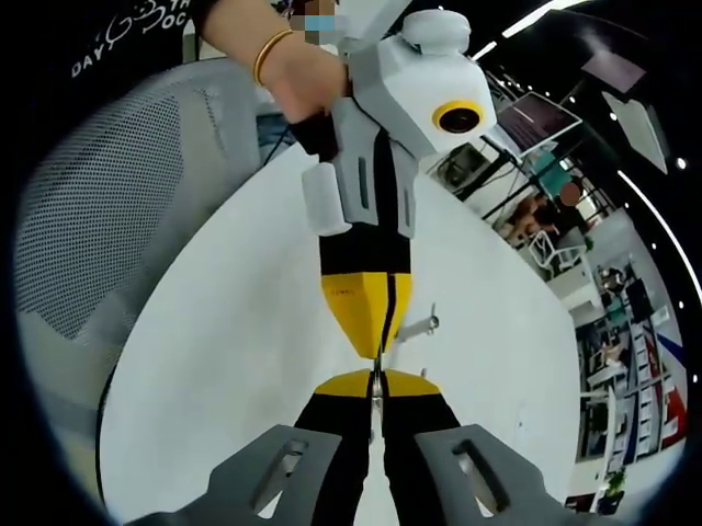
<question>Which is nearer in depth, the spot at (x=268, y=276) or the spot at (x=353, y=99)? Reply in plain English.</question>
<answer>The spot at (x=353, y=99) is nearer.</answer>
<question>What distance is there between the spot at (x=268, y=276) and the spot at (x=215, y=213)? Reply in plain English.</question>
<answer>Roughly 103 mm in a straight line.</answer>
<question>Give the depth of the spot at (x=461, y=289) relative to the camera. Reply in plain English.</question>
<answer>368 mm or so.</answer>
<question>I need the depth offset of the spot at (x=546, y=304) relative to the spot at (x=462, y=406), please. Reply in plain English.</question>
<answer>About 312 mm further away.</answer>
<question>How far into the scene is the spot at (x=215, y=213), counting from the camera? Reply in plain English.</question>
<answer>Approximately 224 mm.</answer>
